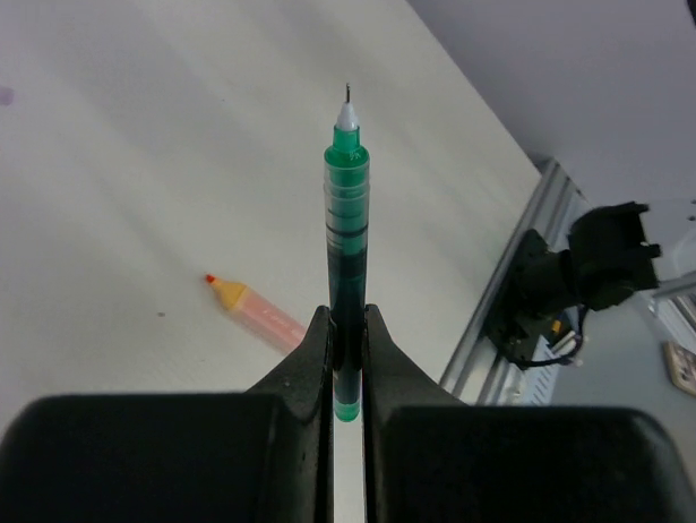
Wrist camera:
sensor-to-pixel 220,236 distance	33.0 centimetres.
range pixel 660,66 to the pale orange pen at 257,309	63.0 centimetres.
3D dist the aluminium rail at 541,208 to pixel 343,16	37.3 centimetres.
